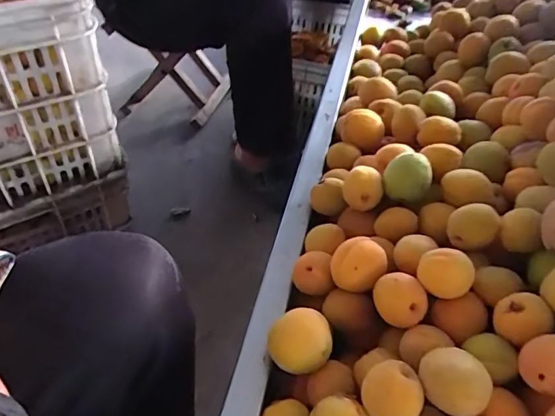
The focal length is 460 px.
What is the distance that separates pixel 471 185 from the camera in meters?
0.405

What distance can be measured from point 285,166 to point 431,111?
45.3 centimetres

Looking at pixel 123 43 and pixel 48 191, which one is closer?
pixel 48 191

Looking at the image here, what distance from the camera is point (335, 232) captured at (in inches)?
15.83

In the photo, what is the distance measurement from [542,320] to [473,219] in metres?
0.087

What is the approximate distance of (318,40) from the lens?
1.058 m

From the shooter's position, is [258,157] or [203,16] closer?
[203,16]

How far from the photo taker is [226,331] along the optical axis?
874mm

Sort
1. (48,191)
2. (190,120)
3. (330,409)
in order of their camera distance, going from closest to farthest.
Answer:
(330,409), (48,191), (190,120)

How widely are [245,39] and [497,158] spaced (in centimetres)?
51.2

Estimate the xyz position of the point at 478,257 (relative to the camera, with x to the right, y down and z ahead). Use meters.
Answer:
(0.157, 0.039, 0.362)

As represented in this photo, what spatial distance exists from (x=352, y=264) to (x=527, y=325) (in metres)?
0.120

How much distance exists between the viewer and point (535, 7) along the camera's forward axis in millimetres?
659

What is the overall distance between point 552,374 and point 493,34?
1.829 feet

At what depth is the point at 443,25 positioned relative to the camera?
0.744m

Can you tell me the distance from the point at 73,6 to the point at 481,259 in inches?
19.25

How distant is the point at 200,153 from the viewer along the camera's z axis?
1.133 meters

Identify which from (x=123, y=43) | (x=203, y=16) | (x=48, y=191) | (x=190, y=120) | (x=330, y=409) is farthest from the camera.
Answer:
(x=123, y=43)

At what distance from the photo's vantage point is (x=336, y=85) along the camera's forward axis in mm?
573

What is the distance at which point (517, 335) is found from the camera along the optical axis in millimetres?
305

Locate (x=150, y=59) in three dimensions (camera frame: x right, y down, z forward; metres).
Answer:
(-0.363, -0.424, 1.319)

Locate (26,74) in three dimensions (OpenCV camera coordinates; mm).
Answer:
(-291, -155, 535)
